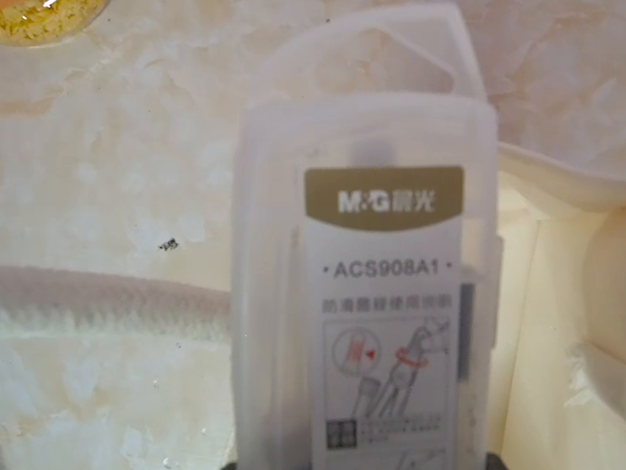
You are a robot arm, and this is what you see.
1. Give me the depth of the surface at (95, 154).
326 millimetres
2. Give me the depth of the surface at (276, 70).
296 millimetres
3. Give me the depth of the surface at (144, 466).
301 millimetres
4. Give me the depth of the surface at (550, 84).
259 millimetres
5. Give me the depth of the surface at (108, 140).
324 millimetres
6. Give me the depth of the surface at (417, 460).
76 millimetres
